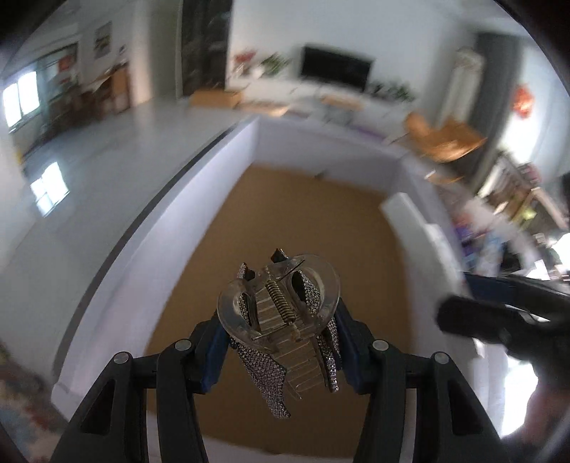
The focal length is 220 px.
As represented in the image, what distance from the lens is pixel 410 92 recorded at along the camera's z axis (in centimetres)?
191.0

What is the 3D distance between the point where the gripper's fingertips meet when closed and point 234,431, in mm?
143

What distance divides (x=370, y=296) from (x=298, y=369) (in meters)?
0.198

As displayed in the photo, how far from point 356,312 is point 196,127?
230.4cm

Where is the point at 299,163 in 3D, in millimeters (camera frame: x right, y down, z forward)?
(37, -158, 392)

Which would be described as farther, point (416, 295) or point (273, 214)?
point (273, 214)

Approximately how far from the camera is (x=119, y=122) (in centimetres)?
213.6

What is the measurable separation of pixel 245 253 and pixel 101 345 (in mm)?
205

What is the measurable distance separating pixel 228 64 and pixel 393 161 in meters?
2.971

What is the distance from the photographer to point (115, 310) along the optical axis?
0.137 metres

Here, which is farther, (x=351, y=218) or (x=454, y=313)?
(x=351, y=218)

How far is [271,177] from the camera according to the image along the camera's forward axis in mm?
400

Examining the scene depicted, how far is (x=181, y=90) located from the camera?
7.823ft

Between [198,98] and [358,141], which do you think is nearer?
[358,141]

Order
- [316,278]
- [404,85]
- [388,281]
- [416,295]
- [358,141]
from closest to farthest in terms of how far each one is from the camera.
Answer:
[316,278], [416,295], [388,281], [358,141], [404,85]

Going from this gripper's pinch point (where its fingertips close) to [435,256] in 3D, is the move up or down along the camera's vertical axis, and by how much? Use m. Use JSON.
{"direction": "up", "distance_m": 0.030}

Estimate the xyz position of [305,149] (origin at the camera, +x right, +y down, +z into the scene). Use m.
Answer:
(0.048, -0.177, 0.366)

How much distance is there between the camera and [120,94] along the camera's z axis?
2.223m

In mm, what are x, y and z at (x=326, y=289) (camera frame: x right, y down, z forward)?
(22, 20, 101)

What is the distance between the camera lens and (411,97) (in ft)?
6.391

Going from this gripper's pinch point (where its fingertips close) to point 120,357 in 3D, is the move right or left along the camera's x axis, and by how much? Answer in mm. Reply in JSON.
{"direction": "left", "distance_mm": 65}

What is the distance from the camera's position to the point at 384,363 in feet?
0.219

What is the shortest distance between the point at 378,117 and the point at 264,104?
1.433 meters

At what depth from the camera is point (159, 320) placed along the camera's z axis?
21.0cm

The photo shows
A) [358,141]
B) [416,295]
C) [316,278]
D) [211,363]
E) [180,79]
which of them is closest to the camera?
[211,363]

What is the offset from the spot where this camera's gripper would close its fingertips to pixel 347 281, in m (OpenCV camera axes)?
(0.089, 0.009, 0.143)

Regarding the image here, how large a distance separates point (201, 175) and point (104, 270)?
0.159 metres
